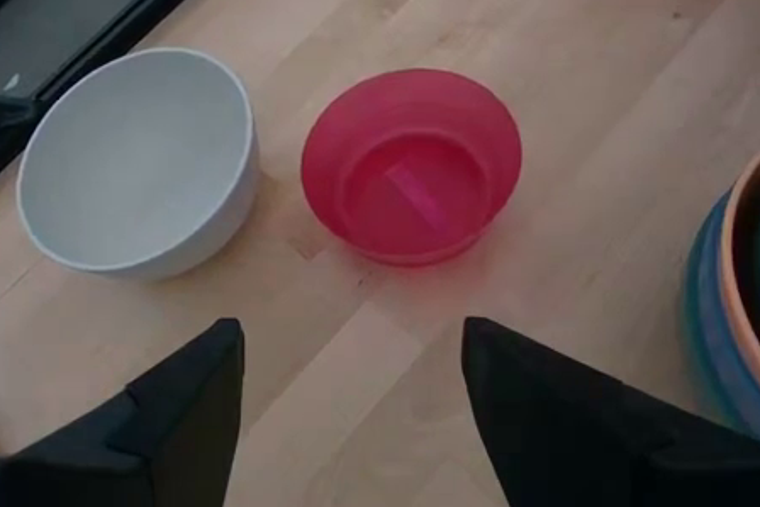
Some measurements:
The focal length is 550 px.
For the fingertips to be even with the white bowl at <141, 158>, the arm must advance 28.7 centimetres.
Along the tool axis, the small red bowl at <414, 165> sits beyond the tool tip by 24.3 centimetres.
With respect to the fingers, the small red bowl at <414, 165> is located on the right.
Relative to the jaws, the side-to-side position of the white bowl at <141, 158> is 12.8 centimetres to the left.
